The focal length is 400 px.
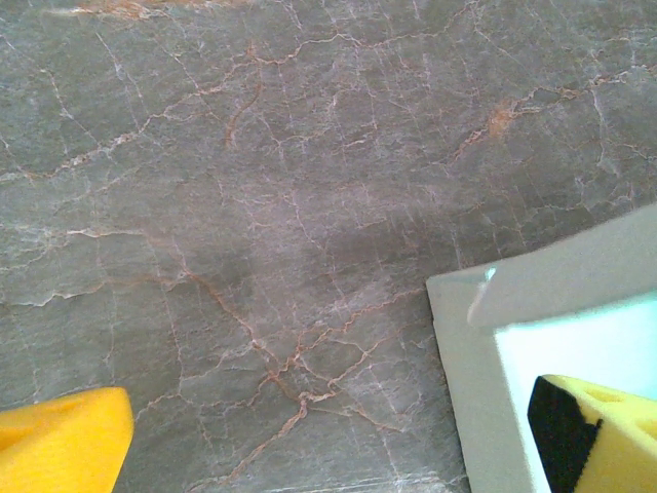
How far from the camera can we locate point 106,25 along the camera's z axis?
14.6 cm

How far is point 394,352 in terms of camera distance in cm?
16.7

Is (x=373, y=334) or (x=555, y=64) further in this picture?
(x=555, y=64)

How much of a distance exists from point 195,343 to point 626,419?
0.413 ft

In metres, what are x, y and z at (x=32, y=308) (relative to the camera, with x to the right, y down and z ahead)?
(-0.097, 0.020, 0.134)

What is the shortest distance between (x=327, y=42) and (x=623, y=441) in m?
0.163

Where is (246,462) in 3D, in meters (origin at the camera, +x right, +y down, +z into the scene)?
(-0.028, 0.080, 0.148)

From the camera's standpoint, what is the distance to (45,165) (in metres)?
0.138

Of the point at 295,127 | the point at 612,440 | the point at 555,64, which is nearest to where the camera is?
the point at 612,440

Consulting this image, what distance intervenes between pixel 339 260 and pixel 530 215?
0.319ft

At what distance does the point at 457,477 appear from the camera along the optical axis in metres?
0.170

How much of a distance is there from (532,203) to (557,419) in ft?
0.431

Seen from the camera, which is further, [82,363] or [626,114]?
[626,114]

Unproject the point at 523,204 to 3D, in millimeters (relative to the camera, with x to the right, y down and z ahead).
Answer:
(94, -20, 189)

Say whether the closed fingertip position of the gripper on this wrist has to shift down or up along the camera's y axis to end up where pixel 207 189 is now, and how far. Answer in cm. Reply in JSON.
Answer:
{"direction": "up", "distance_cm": 5.6}

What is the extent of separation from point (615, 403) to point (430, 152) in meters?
0.125

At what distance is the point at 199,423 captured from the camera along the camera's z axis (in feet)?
0.476

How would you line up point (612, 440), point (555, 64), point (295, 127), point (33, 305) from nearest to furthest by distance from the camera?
point (612, 440) < point (33, 305) < point (295, 127) < point (555, 64)

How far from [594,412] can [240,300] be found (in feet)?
0.372

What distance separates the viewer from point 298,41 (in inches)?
6.50

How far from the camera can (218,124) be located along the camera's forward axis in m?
0.154

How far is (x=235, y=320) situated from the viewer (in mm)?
151

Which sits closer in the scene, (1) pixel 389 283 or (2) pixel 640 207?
(1) pixel 389 283

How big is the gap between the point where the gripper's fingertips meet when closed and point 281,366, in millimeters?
64

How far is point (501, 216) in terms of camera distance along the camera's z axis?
18.5 cm

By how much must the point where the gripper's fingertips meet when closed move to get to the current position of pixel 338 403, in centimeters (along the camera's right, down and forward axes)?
(0.5, 2.7, 6.5)

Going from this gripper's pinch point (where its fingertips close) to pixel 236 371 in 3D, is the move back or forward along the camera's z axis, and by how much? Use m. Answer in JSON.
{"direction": "forward", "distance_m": 0.056}
